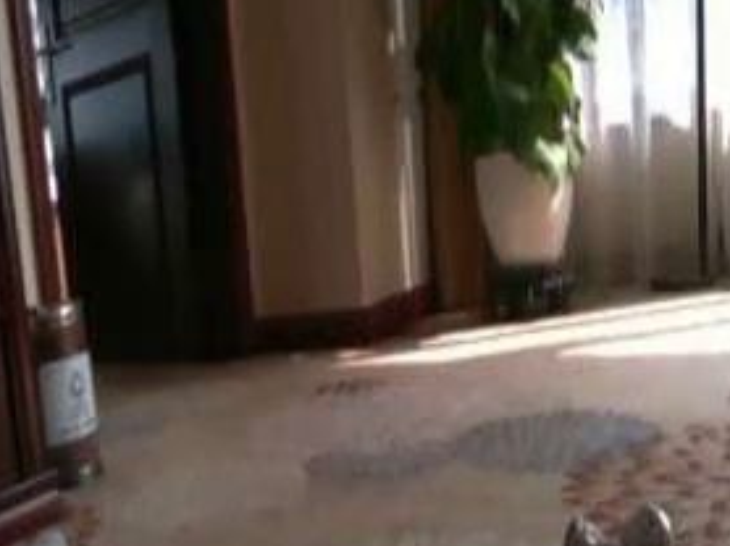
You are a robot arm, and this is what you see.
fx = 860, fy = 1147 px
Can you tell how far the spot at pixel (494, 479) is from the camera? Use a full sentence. Seen from the camera, the spot at pixel (494, 479) lies at a depth of 1.34 metres.
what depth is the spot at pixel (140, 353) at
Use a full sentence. By my estimate, the spot at pixel (140, 353) is 3.02 metres from the camera.
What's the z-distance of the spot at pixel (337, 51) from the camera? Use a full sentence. From the lens, the spot at pixel (337, 51) is about 2.73 metres away.
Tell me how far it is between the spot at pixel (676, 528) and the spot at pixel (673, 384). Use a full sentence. The actual distance between the spot at pixel (676, 528) and the spot at pixel (673, 384) is close to 0.74 metres.
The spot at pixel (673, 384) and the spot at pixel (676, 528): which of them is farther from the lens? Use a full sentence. In this photo, of the spot at pixel (673, 384) and the spot at pixel (676, 528), the more distant one is the spot at pixel (673, 384).
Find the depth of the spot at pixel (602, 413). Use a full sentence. The spot at pixel (602, 413) sits 1.62 metres from the camera.
